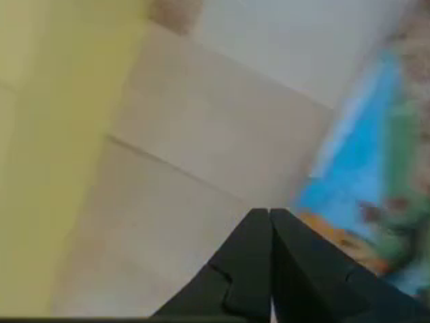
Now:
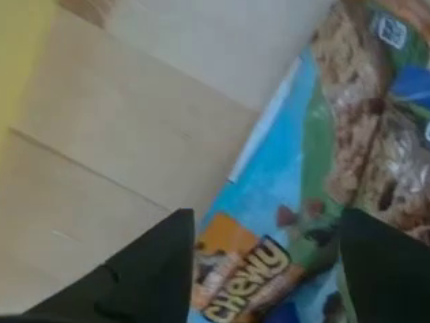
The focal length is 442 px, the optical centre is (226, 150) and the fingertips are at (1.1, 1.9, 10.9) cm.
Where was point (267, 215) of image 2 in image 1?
[351, 211]
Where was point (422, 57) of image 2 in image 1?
out of view
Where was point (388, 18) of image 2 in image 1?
out of view
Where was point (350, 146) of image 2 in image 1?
out of view
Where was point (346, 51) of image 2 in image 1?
out of view
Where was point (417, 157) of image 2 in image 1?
out of view
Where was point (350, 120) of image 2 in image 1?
out of view
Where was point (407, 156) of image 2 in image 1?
out of view
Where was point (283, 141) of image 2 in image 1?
[366, 139]
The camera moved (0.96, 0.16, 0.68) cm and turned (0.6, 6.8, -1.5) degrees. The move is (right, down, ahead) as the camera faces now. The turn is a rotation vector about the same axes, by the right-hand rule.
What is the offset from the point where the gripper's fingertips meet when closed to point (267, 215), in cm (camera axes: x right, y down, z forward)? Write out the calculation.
Match in image 1: (351, 211)
Lens distortion: small
Corrected for the turn = (351, 211) rotated by (-0.6, -6.8, 1.5) degrees = (294, 217)
Parallax in x = 294 - 267 = 27 px
Pixels from centre = 294 - 226 = 68 px
Depth = (focal length * move right - pixels from centre * move ahead) / parallax = (442 * 0.96 - 68 * 0.68) / 27 = (424.32 - 46.24) / 27 = 378.08 / 27 = 14.0 cm
Right of the camera = (x - centre x) * depth / focal length = (267 - 226) * 14.0 / 442 = 1.3 cm
Down from the camera = (y - centre y) * depth / focal length = (215 - 150) * 14.0 / 442 = 2.1 cm
From the fingertips = (right, down, depth) - fingertips = (1.3, 2.1, 14.0) - (1.1, 1.9, 10.9) = (0.2, 0.2, 3.1) cm
Between the fingers? no
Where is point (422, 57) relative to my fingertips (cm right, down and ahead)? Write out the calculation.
Match in image 1: out of view, so can't triangulate
Depth by eye ~ 13.5 cm
Right of the camera = (x - centre x) * depth / focal length = (422 - 226) * 13.5 / 442 = 6.0 cm
Down from the camera = (y - centre y) * depth / focal length = (57 - 150) * 13.5 / 442 = -2.8 cm
From the fingertips = (right, down, depth) - fingertips = (6.0, -2.8, 13.5) - (1.1, 1.9, 10.9) = (4.9, -4.7, 2.6) cm
Between the fingers? no
